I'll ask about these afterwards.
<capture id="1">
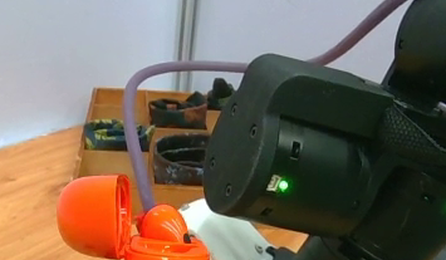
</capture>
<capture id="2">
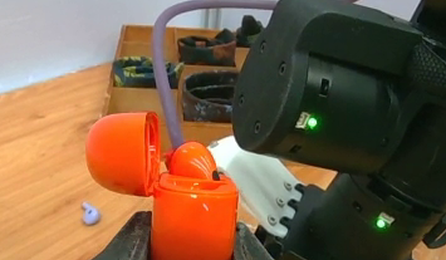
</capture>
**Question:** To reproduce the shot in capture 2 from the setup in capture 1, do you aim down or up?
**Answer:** down

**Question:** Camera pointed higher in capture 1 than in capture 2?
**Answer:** yes

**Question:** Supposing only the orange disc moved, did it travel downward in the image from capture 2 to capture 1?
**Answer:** yes

